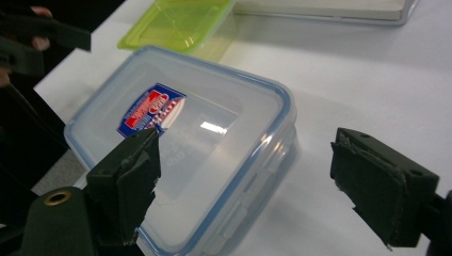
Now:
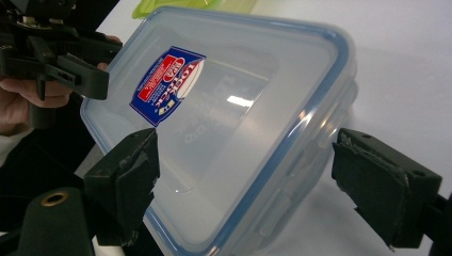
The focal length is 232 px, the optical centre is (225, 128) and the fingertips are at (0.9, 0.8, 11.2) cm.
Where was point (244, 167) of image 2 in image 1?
[214, 184]
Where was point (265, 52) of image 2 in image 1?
[234, 97]
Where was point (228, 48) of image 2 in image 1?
[205, 90]
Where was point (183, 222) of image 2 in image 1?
[163, 229]
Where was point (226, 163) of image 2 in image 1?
[200, 182]
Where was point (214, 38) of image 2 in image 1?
[194, 81]
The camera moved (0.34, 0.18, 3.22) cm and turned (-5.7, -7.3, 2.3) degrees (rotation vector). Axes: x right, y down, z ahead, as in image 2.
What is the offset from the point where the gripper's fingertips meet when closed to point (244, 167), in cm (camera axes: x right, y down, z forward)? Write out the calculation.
In image 1: (214, 184)
Lens distortion: small
Corrected for the turn = (214, 184) rotated by (5.7, 7.3, -2.3) degrees = (245, 160)
Disparity in y = 160 - 167 = -7 px, too small to triangulate
Depth ~ 9.6 cm
Right of the camera = (x - centre x) * depth / focal length = (244 - 225) * 9.6 / 232 = 0.8 cm
Down from the camera = (y - centre y) * depth / focal length = (167 - 128) * 9.6 / 232 = 1.6 cm
Offset = (right, down, depth) - fingertips = (0.8, 1.6, 9.6) - (0.9, 0.8, 11.2) = (-0.1, 0.8, -1.6) cm
Between the fingers? yes
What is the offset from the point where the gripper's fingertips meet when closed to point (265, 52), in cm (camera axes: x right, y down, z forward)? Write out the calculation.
In image 1: (234, 97)
Lens distortion: small
Corrected for the turn = (234, 97) rotated by (5.7, 7.3, -2.3) degrees = (263, 72)
Disparity in y = 72 - 52 = 20 px
Pixels from centre = 72 - 128 = -56 px
Depth = (focal length * move down - pixels from centre * move ahead) / disparity = (232 * 0.18 - (-56) * 3.22) / 20 = (41.76 - (-180.32)) / 20 = 222.08 / 20 = 11.1 cm
Right of the camera = (x - centre x) * depth / focal length = (265 - 225) * 11.1 / 232 = 1.9 cm
Down from the camera = (y - centre y) * depth / focal length = (52 - 128) * 11.1 / 232 = -3.6 cm
Offset = (right, down, depth) - fingertips = (1.9, -3.6, 11.1) - (0.9, 0.8, 11.2) = (1.0, -4.4, -0.1) cm
Between the fingers? no
